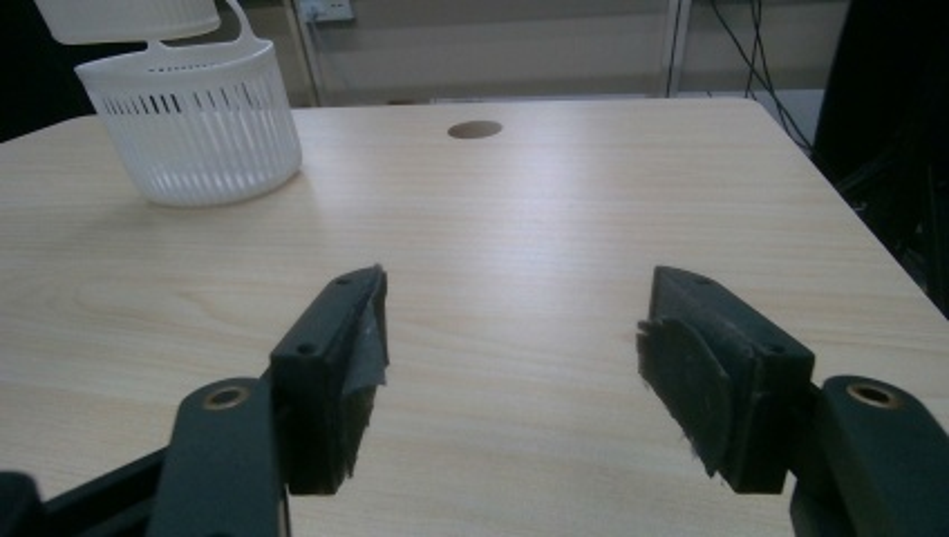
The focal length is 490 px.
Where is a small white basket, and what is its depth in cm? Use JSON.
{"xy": [191, 124], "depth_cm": 31.3}
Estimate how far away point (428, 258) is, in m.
0.270
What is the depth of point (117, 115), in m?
0.315
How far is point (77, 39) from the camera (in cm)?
30.1
